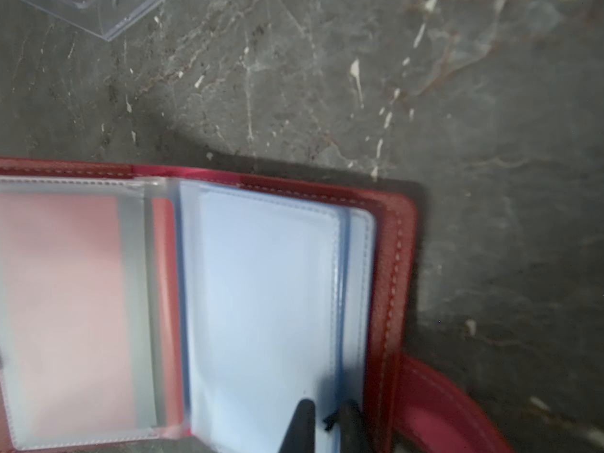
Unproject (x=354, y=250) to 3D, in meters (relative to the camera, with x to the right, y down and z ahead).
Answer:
(0.014, 0.006, 0.083)

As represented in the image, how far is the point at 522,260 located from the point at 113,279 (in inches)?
4.83

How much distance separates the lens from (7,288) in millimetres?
116

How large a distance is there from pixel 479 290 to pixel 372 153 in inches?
1.69

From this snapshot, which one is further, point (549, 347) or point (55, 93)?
point (55, 93)

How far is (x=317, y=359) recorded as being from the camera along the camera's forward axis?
0.304 ft

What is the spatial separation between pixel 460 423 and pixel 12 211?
14.4 cm

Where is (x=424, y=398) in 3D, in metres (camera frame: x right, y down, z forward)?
(0.033, 0.043, 0.083)

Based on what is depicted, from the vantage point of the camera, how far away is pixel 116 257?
114 millimetres

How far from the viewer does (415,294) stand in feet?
0.277

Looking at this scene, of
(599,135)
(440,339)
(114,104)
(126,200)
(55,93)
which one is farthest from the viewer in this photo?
(55,93)

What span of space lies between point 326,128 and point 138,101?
0.103 m

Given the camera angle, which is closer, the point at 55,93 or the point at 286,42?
the point at 286,42

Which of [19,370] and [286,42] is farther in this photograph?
[19,370]

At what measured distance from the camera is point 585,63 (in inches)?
2.29

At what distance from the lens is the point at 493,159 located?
69 mm

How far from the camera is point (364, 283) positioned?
0.271ft

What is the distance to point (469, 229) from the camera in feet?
0.243

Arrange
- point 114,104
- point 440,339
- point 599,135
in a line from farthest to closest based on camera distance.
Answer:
point 114,104 → point 440,339 → point 599,135

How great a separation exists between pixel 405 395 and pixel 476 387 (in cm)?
1.8

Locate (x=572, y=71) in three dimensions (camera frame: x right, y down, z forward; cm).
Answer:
(5.3, -2.8, 5.9)

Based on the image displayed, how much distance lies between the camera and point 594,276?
6.1 centimetres

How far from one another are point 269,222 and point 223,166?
0.137 ft
